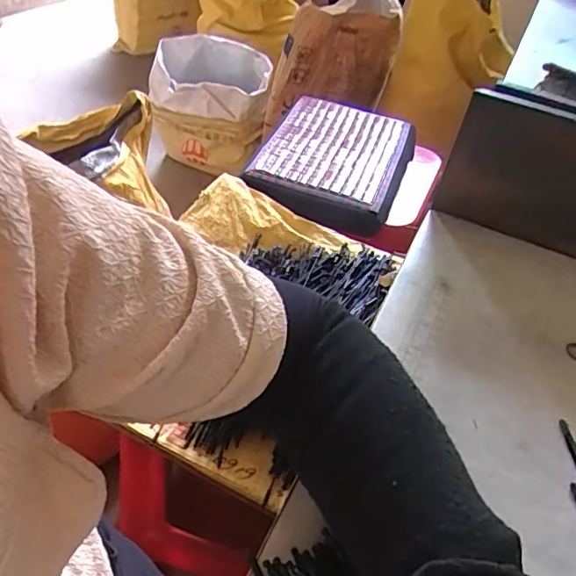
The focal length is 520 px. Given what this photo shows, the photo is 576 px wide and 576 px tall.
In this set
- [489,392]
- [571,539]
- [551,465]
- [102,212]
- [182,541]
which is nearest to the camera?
[102,212]

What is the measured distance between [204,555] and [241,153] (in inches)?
43.74

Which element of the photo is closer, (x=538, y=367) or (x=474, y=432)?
(x=474, y=432)

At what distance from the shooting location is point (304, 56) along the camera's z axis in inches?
48.76

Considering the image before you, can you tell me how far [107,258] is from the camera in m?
0.187

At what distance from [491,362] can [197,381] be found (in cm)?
24.4

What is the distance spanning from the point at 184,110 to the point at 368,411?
1.427 metres

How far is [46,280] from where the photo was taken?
0.559ft

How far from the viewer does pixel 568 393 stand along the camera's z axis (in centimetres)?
36.2

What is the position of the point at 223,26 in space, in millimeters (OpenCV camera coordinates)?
(-200, -808, 1595)

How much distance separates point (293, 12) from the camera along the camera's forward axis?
4.674ft

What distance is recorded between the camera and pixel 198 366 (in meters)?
0.223

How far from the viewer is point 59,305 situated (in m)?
0.174

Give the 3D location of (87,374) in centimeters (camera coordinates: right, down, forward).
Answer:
(-7.5, 3.3, 19.4)

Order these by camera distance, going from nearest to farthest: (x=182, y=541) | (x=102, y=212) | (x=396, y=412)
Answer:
(x=102, y=212)
(x=396, y=412)
(x=182, y=541)

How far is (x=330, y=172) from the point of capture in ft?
2.959

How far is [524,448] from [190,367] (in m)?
0.231

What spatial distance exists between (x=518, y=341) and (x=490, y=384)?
5.6 cm

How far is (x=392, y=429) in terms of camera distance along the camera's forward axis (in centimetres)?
22.5

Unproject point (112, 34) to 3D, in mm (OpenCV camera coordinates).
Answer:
(-699, -1011, 2060)

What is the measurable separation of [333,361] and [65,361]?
123 millimetres

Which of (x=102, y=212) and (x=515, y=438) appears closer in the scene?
(x=102, y=212)

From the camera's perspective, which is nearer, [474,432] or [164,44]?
[474,432]
